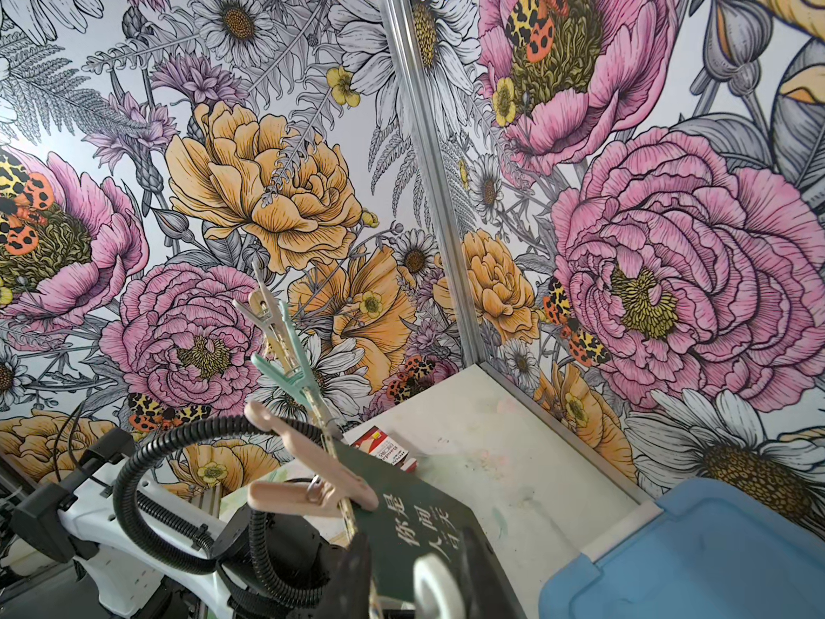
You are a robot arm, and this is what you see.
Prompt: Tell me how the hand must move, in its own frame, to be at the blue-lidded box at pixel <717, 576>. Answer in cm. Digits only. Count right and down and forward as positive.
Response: [+26.7, +22.7, +13.6]

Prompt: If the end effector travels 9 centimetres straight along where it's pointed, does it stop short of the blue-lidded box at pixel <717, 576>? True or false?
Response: True.

